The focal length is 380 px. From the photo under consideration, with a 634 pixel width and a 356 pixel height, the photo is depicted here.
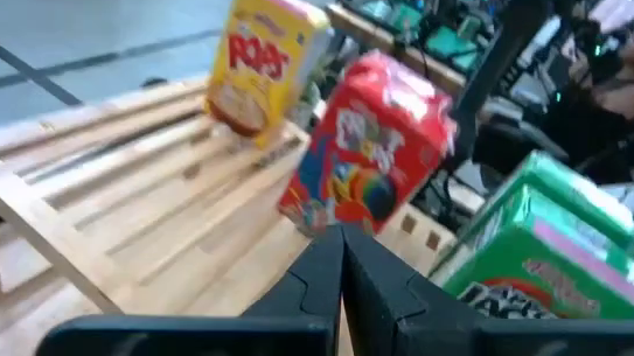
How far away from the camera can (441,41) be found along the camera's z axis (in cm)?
178.0

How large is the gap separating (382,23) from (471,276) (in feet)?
5.555

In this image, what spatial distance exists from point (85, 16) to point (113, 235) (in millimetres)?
2759

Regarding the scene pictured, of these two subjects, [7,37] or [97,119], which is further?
[7,37]

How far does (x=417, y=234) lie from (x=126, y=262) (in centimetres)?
24.8

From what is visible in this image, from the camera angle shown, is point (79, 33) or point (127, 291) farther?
point (79, 33)

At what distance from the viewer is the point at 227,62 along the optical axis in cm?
32.3

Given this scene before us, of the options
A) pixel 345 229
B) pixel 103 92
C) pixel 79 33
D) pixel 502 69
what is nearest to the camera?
pixel 345 229

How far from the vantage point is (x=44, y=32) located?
207.9 centimetres

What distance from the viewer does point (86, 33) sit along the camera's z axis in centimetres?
224.4

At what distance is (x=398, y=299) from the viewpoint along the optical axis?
6.4cm

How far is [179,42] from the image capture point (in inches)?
103.42

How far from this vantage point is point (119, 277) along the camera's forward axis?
208 millimetres

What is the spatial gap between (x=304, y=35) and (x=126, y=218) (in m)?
0.183

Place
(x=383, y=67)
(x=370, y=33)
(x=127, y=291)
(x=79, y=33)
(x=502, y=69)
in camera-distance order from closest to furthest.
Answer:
1. (x=127, y=291)
2. (x=383, y=67)
3. (x=502, y=69)
4. (x=370, y=33)
5. (x=79, y=33)

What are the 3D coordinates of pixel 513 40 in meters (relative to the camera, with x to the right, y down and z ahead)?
(0.310, -0.218, 0.599)

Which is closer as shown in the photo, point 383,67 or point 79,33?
point 383,67

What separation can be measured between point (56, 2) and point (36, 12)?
21.5cm

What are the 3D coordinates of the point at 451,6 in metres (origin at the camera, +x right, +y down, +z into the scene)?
(0.683, -0.874, 1.925)

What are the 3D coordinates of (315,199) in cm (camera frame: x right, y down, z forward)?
(-0.1, 1.5, 26.9)

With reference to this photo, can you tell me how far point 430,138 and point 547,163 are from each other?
0.093 m

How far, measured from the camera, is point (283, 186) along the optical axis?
0.326 m

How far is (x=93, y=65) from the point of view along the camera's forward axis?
2033 millimetres
